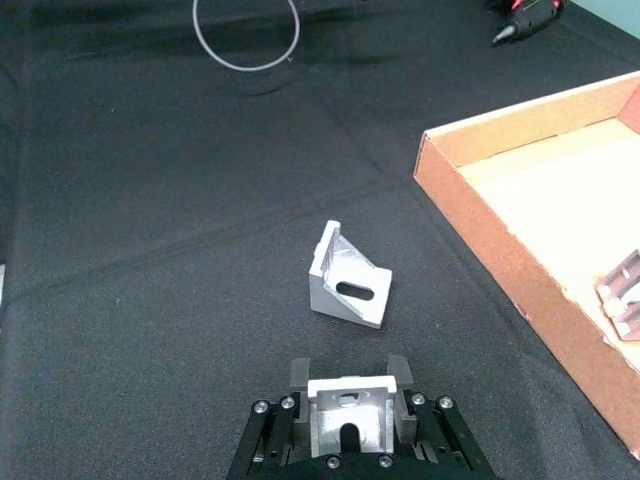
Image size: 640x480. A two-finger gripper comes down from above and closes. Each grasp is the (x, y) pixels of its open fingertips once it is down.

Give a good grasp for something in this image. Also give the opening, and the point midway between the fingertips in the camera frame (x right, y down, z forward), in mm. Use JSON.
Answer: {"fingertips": [[325, 349], [352, 223]], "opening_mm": 81, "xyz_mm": [11, 21, 217]}

